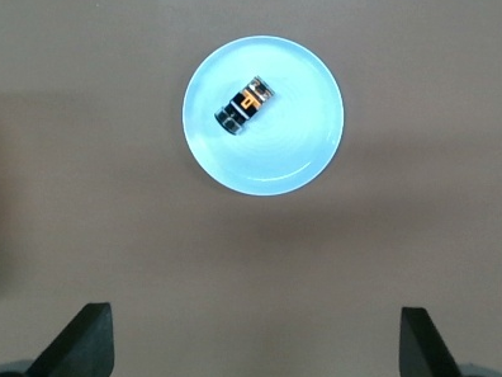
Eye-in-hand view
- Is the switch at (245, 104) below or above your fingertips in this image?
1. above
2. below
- 1. above
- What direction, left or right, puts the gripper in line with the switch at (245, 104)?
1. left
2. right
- 1. left
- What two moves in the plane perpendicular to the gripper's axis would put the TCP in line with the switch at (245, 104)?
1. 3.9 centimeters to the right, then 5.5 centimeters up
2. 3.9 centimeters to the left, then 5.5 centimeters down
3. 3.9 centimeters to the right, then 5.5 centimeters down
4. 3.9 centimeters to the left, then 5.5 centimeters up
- 4. 3.9 centimeters to the left, then 5.5 centimeters up
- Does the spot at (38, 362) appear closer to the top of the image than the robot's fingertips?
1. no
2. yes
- 1. no
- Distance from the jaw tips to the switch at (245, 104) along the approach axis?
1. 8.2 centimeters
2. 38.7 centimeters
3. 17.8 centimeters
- 2. 38.7 centimeters
